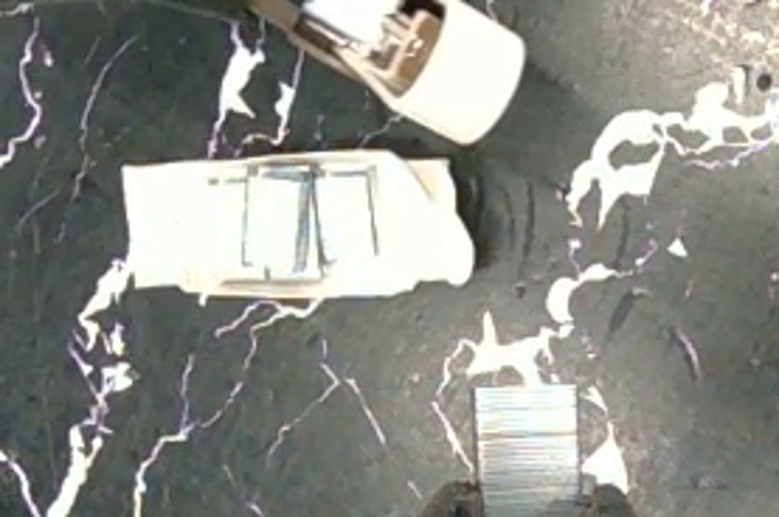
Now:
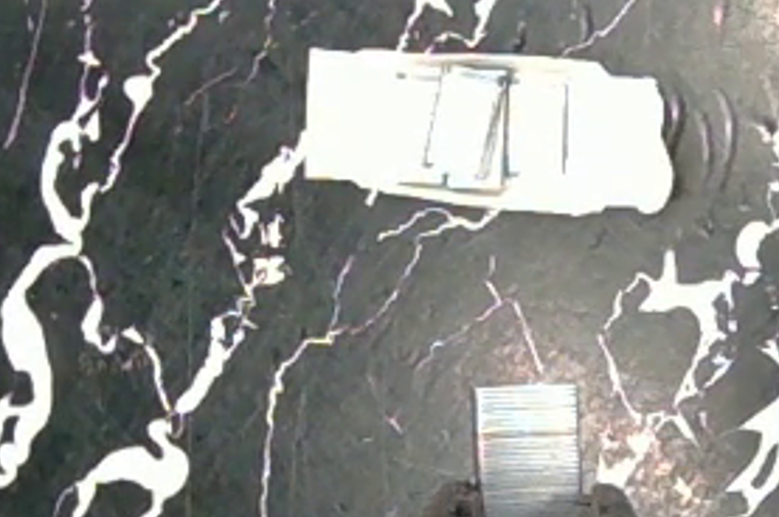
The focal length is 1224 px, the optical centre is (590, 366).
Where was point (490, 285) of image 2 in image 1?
[325, 367]
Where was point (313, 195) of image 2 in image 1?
[148, 301]
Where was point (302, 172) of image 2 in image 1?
[134, 282]
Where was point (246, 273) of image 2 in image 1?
[95, 383]
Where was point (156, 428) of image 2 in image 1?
out of view
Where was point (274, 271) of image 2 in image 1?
[122, 377]
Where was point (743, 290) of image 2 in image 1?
[560, 343]
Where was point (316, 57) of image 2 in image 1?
[129, 173]
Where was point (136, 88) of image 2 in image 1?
out of view
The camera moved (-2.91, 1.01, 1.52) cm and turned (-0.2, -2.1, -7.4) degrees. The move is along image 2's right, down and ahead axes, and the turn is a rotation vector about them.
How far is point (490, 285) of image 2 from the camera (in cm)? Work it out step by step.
Same point in image 1: (325, 367)
Lens distortion: small
Corrected for the turn = (325, 367) rotated by (0.2, 2.1, 7.4) degrees = (374, 332)
Parallax in x = 374 - 490 = -116 px
Pixels from centre = 374 - 590 = -216 px
Depth = (focal length × move right - pixels from centre × move ahead) / parallax = (1224 × (-2.91) - (-216) × 1.52) / (-116) = (-3561.84 - (-328.32)) / (-116) = -3233.52 / (-116) = 27.9 cm
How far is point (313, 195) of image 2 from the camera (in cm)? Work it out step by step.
Same point in image 1: (148, 301)
Lens distortion: small
Corrected for the turn = (148, 301) rotated by (0.2, 2.1, 7.4) degrees = (210, 245)
Parallax in x = 210 - 313 = -103 px
Pixels from centre = 210 - 590 = -380 px
Depth = (focal length × move right - pixels from centre × move ahead) / parallax = (1224 × (-2.91) - (-380) × 1.52) / (-103) = (-3561.84 - (-577.6)) / (-103) = -2984.24 / (-103) = 29.0 cm
